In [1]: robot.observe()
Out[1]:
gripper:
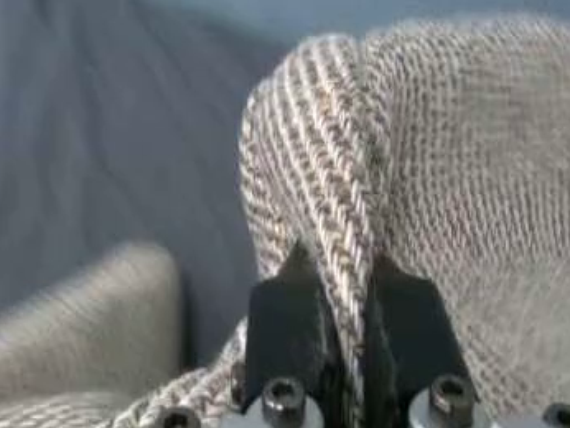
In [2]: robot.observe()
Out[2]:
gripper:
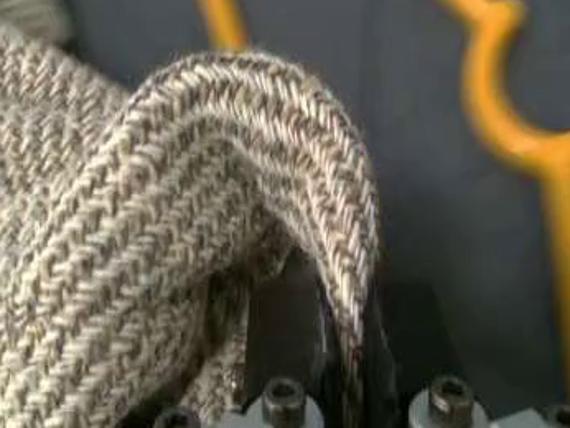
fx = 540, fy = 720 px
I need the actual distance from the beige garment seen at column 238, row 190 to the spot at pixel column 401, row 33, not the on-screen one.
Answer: 12.1 centimeters
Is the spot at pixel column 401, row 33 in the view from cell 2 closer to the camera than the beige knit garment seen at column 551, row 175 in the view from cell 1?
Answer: no
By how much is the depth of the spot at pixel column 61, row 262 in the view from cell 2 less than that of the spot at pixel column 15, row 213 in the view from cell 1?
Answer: 27.0 centimeters
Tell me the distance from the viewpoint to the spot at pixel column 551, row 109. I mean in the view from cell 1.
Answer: 19.3 centimeters
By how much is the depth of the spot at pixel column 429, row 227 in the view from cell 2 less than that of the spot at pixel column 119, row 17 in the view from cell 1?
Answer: 31.4 centimeters
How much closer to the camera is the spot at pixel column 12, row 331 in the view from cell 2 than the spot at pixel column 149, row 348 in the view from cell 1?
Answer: 16.7 centimeters
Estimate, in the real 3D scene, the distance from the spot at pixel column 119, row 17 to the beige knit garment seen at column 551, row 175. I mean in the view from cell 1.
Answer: 43.4 centimeters
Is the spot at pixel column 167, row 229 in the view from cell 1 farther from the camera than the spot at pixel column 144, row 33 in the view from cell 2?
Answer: yes
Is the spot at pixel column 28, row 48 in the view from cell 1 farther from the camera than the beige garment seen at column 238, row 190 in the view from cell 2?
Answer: yes
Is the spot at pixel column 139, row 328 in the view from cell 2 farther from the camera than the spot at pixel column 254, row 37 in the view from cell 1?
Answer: no
